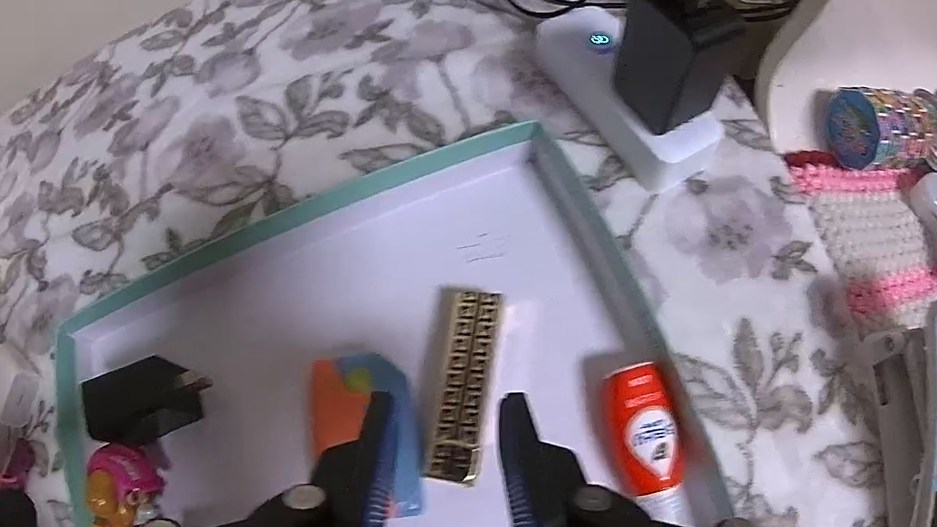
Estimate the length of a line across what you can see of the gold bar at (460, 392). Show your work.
Actual size: about 7.9 cm
Endpoints: (448, 480), (476, 290)
Size in the image = sqrt((476 - 448)^2 + (480 - 290)^2) = 192 px
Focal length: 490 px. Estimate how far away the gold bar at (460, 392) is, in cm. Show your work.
Distance = focal length * actual size / size in the image = 490 * 7.9 / 192 = 20.2 cm
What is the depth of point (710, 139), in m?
0.21
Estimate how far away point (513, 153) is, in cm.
23.8
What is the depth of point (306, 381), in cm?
21.9
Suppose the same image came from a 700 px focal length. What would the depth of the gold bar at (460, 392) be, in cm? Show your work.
Distance = focal length * actual size / size in the image = 700 * 7.9 / 192 = 28.8 cm
